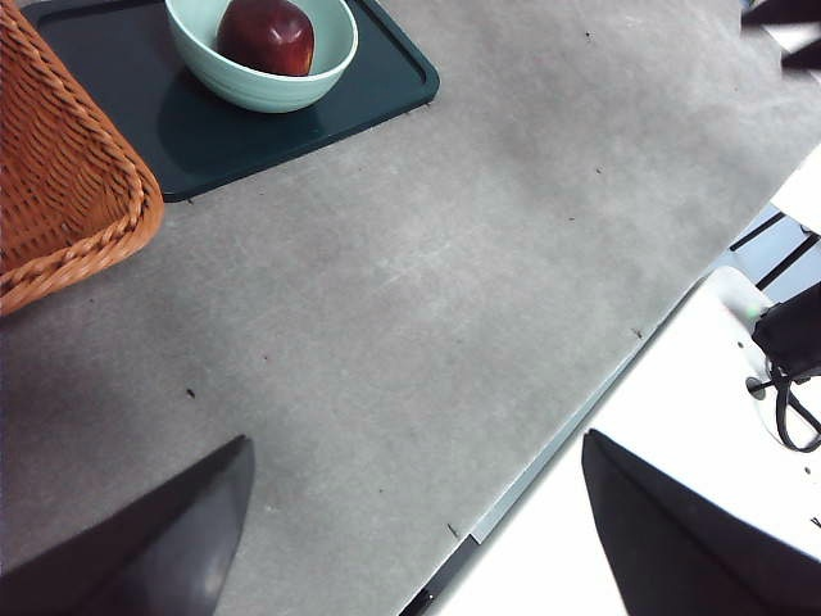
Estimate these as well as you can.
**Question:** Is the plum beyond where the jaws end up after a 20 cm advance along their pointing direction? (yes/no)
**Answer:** yes

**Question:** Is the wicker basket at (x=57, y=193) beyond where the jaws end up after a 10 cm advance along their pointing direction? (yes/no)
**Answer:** yes

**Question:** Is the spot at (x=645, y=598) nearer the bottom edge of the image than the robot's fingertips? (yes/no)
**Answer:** yes

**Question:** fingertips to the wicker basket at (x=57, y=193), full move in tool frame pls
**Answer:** left 19.1 cm / up 2.1 cm / forward 20.3 cm

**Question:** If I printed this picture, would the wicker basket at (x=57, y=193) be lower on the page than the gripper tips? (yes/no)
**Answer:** no

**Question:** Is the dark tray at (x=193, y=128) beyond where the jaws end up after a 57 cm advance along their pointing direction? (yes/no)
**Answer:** no

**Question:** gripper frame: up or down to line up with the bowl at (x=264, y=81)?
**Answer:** up

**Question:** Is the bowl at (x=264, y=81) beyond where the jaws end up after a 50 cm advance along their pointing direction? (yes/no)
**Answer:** no

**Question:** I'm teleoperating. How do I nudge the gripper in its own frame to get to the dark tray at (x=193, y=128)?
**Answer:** left 14.7 cm / up 4.8 cm / forward 28.7 cm

